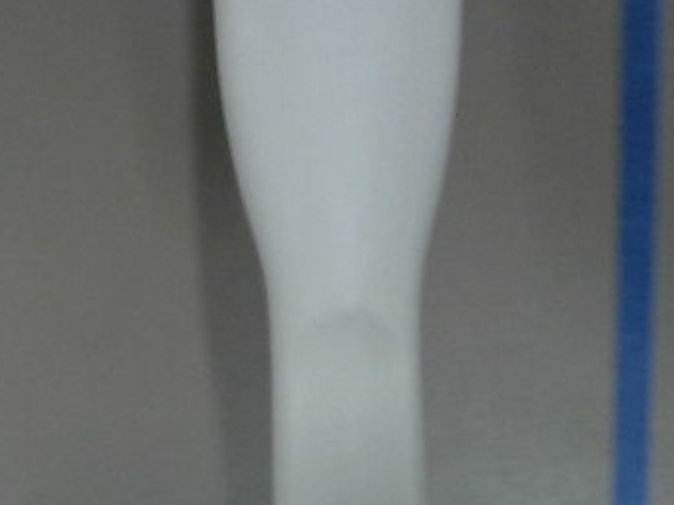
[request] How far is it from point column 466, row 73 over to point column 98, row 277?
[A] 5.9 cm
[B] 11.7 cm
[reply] B
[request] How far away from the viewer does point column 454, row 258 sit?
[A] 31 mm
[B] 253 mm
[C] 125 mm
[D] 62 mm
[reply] B
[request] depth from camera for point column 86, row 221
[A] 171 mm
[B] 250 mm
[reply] B
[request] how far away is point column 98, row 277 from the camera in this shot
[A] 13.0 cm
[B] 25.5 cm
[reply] B
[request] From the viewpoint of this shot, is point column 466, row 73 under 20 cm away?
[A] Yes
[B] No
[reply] B
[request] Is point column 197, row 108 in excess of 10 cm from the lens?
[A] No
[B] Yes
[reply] B
